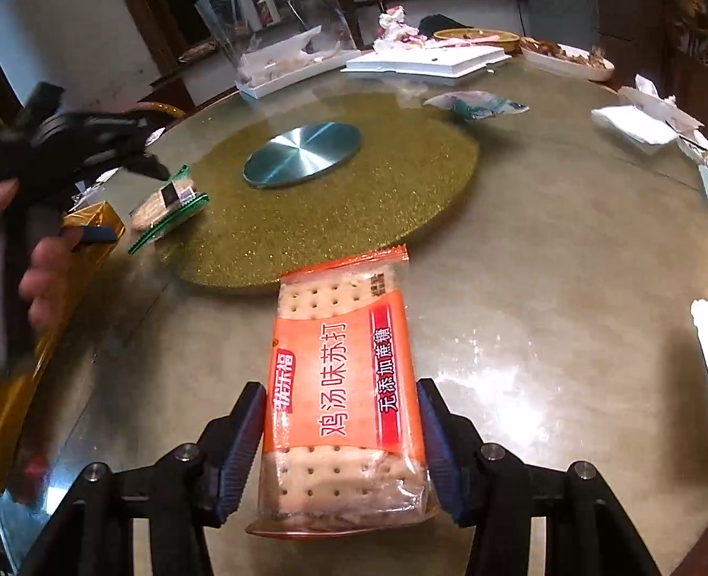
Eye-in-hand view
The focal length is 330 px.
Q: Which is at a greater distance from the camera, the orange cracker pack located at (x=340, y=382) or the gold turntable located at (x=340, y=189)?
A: gold turntable
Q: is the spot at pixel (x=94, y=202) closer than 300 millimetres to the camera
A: No
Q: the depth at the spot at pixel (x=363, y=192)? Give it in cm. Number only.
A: 23.9
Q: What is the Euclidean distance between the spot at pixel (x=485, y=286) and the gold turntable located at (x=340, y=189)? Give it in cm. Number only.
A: 13.1
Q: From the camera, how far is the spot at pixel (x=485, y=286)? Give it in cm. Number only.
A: 18.7
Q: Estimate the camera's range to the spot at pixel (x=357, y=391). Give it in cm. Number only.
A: 11.0
